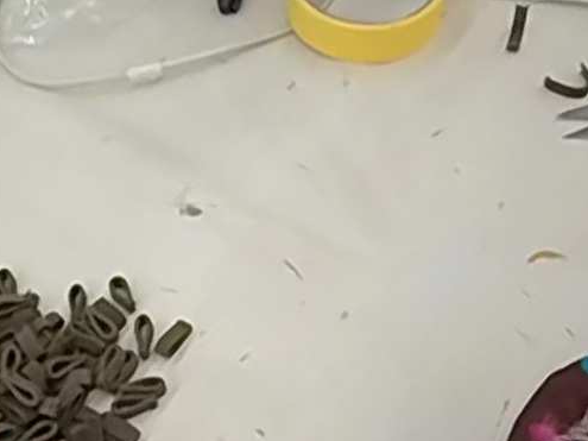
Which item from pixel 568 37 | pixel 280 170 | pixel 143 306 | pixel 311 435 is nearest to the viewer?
pixel 311 435

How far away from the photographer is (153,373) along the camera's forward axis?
36.8cm

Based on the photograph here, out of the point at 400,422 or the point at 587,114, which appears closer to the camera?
the point at 400,422

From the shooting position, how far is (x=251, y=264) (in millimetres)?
398

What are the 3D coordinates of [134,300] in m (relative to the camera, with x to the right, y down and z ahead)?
(-0.070, 0.035, 0.388)

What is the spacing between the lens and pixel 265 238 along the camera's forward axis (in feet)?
1.33

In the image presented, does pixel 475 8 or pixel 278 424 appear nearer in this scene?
pixel 278 424

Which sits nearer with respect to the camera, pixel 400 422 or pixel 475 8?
pixel 400 422

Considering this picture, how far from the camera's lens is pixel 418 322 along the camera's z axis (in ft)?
1.24

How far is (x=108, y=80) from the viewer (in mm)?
471

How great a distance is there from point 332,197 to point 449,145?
6.7 centimetres

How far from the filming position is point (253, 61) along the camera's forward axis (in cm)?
48.0

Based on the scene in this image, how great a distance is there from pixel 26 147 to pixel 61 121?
0.074ft

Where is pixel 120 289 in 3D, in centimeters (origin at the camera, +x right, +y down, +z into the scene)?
(-7.7, 3.1, 39.0)

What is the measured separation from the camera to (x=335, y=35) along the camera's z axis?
46.9 centimetres

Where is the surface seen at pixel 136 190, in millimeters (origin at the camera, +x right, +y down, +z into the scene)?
(-76, -14, 422)

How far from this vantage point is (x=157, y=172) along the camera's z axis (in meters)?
0.43

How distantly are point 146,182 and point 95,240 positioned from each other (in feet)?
0.13

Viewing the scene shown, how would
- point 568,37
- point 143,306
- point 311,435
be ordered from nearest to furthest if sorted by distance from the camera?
point 311,435
point 143,306
point 568,37

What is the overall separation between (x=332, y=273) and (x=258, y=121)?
0.10 m

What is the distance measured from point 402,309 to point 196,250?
97 millimetres

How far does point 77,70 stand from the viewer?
18.82 inches

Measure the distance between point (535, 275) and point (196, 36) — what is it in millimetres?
229
